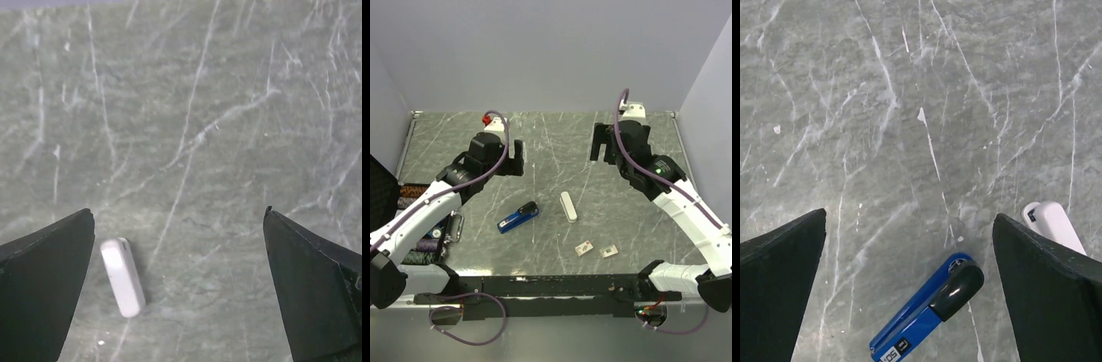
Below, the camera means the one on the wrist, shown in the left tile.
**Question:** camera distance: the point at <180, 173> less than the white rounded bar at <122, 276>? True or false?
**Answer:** False

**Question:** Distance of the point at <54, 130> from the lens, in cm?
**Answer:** I'd estimate 49.2 centimetres.

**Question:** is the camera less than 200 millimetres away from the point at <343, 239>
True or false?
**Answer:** False

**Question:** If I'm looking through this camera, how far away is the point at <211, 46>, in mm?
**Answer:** Depth: 500 millimetres.

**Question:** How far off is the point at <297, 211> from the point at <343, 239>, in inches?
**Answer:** About 2.9 inches, straight-line.

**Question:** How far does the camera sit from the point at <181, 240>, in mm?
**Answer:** Maybe 435 millimetres.

